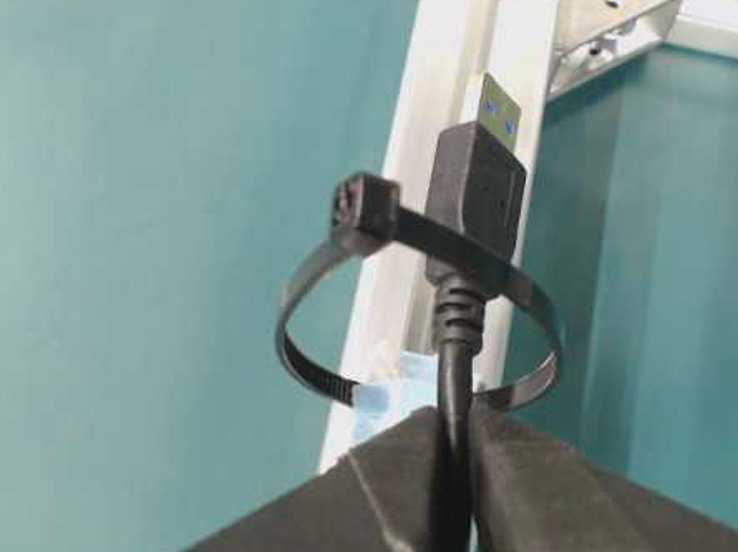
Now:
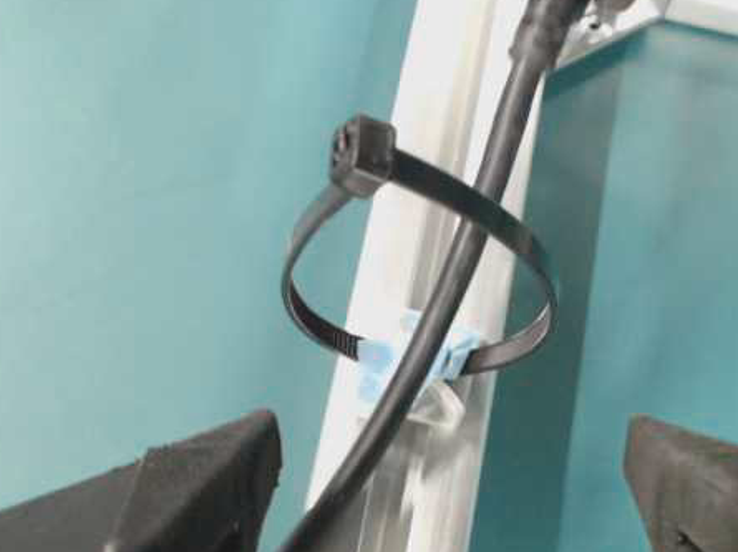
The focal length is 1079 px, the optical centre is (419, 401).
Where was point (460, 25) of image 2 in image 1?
[458, 53]
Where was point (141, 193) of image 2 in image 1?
[137, 226]
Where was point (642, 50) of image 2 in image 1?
[643, 74]
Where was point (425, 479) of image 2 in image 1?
hidden
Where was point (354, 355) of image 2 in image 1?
[348, 401]
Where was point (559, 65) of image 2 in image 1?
[558, 92]
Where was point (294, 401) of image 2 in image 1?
[292, 438]
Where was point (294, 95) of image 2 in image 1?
[291, 124]
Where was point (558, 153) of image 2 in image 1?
[558, 181]
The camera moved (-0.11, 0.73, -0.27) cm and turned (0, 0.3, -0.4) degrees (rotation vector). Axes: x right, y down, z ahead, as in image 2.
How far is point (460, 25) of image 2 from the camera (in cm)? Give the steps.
In image 1: (458, 53)
Lens distortion: small
Without the rotation = (458, 53) rotated by (0, -0.3, 0.4) degrees = (455, 53)
Shift in y = 53 - 25 = 28 px
Pixels from centre = 53 - 401 = -348 px
Depth = (focal length * move down - pixels from centre * move ahead) / shift = (1079 * 0.73 - (-348) * (-0.27)) / 28 = (787.67 - 93.96) / 28 = 693.71 / 28 = 24.8 cm
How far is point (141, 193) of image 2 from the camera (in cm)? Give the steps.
In image 1: (137, 226)
Lens distortion: small
Without the rotation = (137, 226) rotated by (0, -0.3, 0.4) degrees = (132, 224)
Shift in y = 224 - 193 = 31 px
Pixels from centre = 224 - 401 = -177 px
Depth = (focal length * move down - pixels from centre * move ahead) / shift = (1079 * 0.73 - (-177) * (-0.27)) / 31 = (787.67 - 47.79) / 31 = 739.88 / 31 = 23.9 cm
